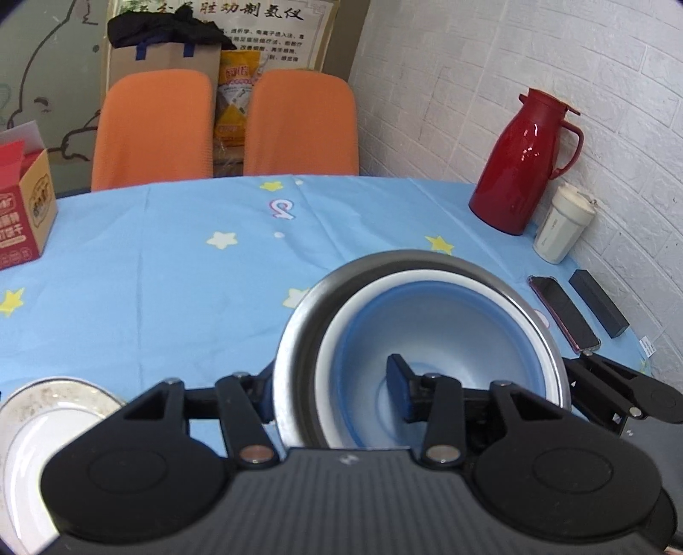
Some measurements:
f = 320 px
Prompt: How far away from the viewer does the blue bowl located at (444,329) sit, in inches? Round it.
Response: around 6 inches

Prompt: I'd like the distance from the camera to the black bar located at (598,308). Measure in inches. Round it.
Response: around 17 inches

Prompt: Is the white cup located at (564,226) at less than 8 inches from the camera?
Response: no

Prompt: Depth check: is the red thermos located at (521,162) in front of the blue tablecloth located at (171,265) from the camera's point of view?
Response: no

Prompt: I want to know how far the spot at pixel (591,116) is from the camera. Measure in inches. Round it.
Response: around 17 inches

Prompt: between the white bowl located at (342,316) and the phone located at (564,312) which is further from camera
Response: the phone

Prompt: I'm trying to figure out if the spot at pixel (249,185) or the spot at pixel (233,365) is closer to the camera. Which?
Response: the spot at pixel (233,365)

